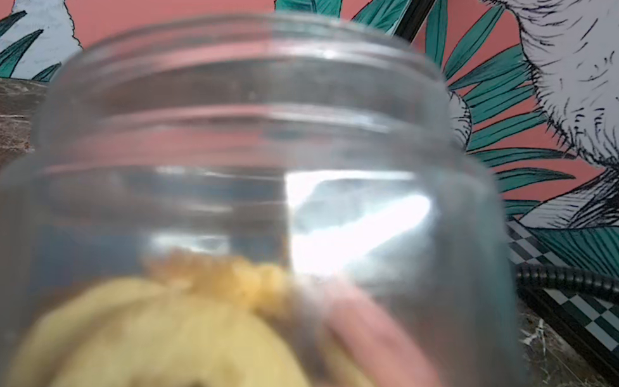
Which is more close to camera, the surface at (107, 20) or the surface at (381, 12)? surface at (107, 20)
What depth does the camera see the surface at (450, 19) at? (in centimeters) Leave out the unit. 86.2
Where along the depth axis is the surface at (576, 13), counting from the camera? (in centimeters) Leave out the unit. 71.8
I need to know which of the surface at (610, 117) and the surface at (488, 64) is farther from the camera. surface at (488, 64)
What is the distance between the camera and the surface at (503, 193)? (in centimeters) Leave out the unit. 80.4
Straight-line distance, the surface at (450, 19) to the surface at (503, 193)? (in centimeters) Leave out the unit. 32.6
